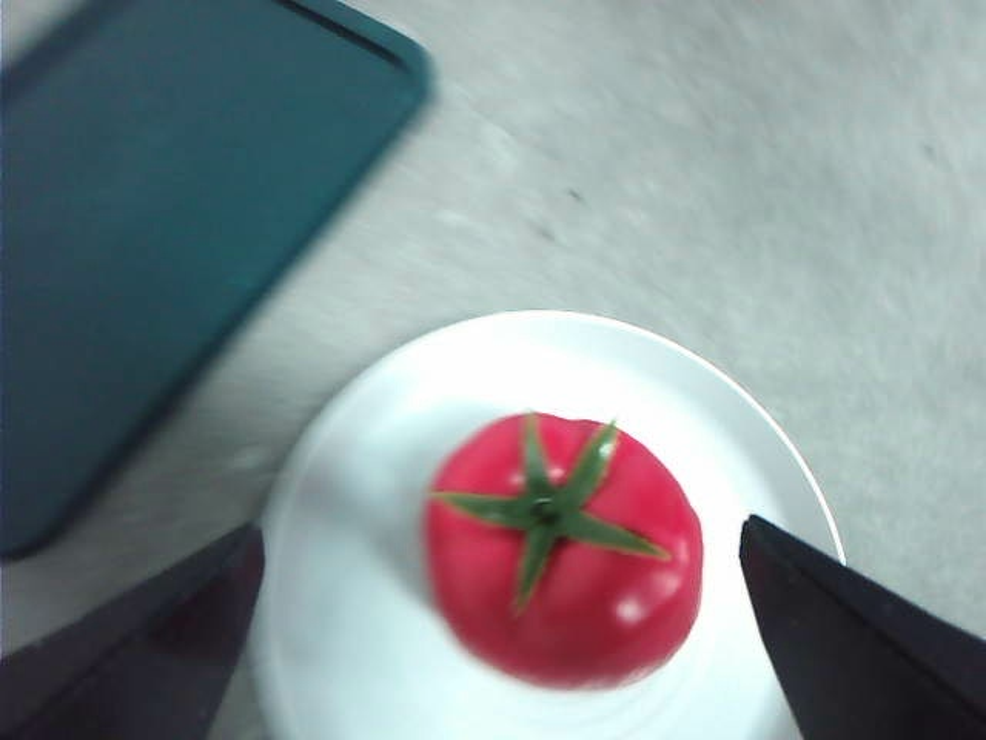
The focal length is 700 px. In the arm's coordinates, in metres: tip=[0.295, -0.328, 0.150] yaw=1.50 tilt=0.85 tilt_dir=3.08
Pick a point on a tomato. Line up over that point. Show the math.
Tomato: pixel (561, 549)
Going straight down, the gripper lands at: (511, 601)
Offset right in the picture ≈ 0.012 m
Offset up in the picture ≈ 0.012 m
Picture right, in the arm's axes = (cos(yaw), sin(yaw)) = (cos(1.50), sin(1.50)) = (0.071, 0.997)
Picture up, in the arm's axes = (-sin(yaw), cos(yaw)) = (-0.997, 0.071)
Move = offset right · picture right + offset up · picture up = 0.012 · (0.071, 0.997) + 0.012 · (-0.997, 0.071) = (-0.011, 0.013) m
Goal = tip + move = (0.295, -0.328) + (-0.011, 0.013) = (0.284, -0.315) m
Distance to move = √((-0.011)² + 0.013²) = 0.017 m
Already lined up (within 0.02 m)? 0.017 < 0.02, so yes
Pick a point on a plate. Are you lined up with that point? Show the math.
Plate: pixel (370, 449)
Going straight down, the gripper lands at: (511, 601)
Offset right in the picture ≈ -0.050 m
Offset up in the picture ≈ 0.062 m
Picture right, in the arm's axes = (cos(yaw), sin(yaw)) = (cos(1.50), sin(1.50)) = (0.071, 0.997)
Picture up, in the arm's axes = (-sin(yaw), cos(yaw)) = (-0.997, 0.071)
Move = offset right · picture right + offset up · picture up = -0.050 · (0.071, 0.997) + 0.062 · (-0.997, 0.071) = (-0.065, -0.045) m
Goal = tip + move = (0.295, -0.328) + (-0.065, -0.045) = (0.230, -0.373) m
Distance to move = √((-0.065)² + (-0.045)²) = 0.079 m
Lined up (within 0.02 m)? 0.079 ≥ 0.02, so no
